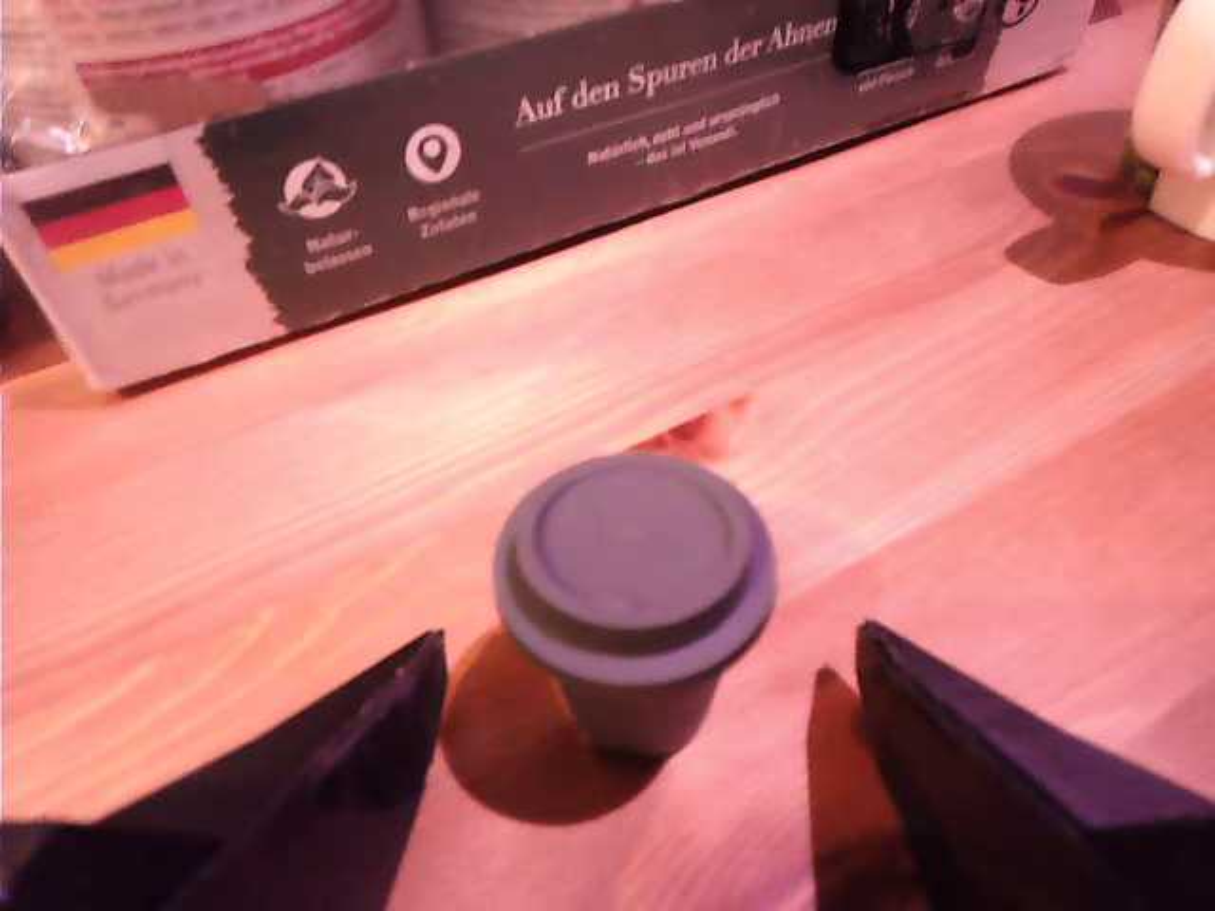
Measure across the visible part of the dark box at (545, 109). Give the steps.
Physical span ≈ 4.8 cm
Edge pixels: (527, 42), (579, 234)
Span in pixels = √((579 − 527)² + (234 − 42)²) = 199 px
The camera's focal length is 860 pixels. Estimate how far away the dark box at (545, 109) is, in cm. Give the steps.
Distance from the camera = focal length × physical span / span in pixels = 860 × 4.8 / 199 = 20.7 cm
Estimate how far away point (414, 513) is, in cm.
16.1
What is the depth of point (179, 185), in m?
0.162
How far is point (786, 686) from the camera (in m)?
0.135
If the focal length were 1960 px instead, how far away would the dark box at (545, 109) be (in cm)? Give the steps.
Distance from the camera = focal length × physical span / span in pixels = 1960 × 4.8 / 199 = 47.3 cm
